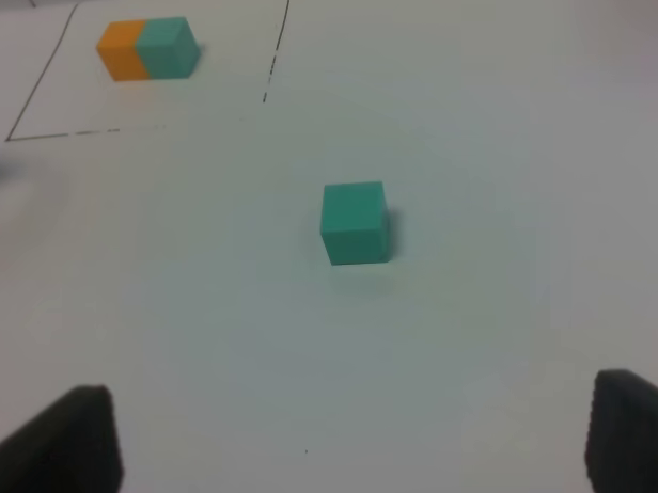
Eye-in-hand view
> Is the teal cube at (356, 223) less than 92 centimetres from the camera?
Yes.
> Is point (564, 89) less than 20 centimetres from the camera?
No.
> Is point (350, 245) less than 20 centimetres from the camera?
No.
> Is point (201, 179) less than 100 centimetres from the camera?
Yes.
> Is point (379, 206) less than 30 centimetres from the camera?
No.
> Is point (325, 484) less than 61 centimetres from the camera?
Yes.
